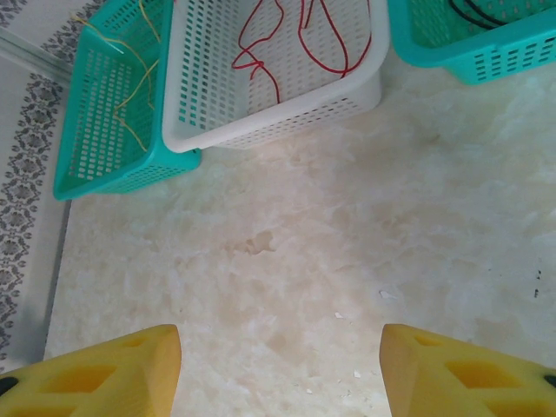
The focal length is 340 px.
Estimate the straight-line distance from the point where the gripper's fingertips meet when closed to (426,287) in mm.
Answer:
245

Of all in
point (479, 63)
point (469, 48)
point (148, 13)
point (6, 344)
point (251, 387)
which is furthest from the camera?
point (6, 344)

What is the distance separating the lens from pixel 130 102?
645 millimetres

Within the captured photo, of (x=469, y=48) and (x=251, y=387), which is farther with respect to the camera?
(x=251, y=387)

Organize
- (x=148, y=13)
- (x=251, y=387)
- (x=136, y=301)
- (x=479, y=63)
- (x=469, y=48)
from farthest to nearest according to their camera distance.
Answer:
1. (x=148, y=13)
2. (x=136, y=301)
3. (x=251, y=387)
4. (x=479, y=63)
5. (x=469, y=48)

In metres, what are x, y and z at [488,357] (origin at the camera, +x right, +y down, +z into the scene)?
(0.044, 0.030, 0.071)

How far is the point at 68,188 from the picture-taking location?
53.8cm

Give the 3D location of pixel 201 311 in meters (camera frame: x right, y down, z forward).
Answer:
(-0.100, 0.129, 0.443)

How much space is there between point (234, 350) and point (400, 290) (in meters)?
0.208

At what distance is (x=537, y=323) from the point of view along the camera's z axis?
25.0cm

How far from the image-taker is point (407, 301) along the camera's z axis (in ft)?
1.002

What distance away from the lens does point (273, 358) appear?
0.369 meters

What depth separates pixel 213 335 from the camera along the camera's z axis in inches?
16.63

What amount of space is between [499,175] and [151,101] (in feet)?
1.805

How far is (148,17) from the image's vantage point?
594mm

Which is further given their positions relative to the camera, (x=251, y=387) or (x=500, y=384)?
(x=251, y=387)

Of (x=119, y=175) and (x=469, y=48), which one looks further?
(x=119, y=175)

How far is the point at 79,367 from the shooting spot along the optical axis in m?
0.070

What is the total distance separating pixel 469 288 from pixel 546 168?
11.3 cm

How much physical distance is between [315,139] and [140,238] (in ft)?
1.097

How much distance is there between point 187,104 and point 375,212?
26.0cm

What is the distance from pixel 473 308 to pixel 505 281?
0.033 meters

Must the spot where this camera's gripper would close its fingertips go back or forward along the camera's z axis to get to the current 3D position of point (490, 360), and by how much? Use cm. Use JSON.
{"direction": "back", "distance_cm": 2.3}

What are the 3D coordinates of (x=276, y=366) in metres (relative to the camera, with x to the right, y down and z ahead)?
(-0.002, 0.165, 0.364)

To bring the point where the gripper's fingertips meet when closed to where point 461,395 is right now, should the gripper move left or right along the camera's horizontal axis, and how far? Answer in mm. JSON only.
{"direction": "right", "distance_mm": 31}

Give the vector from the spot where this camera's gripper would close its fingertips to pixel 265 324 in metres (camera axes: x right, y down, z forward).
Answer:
(-0.015, 0.091, 0.290)

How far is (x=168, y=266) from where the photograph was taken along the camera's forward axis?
19.68 inches
